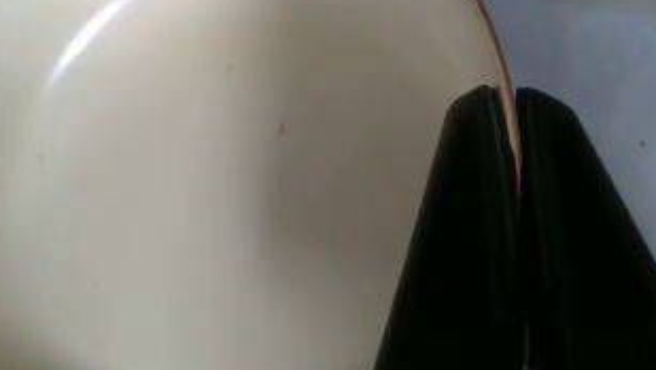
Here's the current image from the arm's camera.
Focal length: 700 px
Find the depth of pixel (334, 71). I need it in centimetres. -> 16.4
Find the depth of pixel (73, 147). I need it in centimetres. -> 18.5
Find the depth of pixel (368, 241). I need it in centimetres. -> 16.0
Find the depth of pixel (412, 113). I need it in centimetres. -> 15.4
Find the depth of pixel (243, 30). I need it in centimetres. -> 17.3
Find the depth of pixel (347, 339). I need it in centimetres. -> 16.2
depth of pixel (39, 143)
I need it in centimetres. -> 18.5
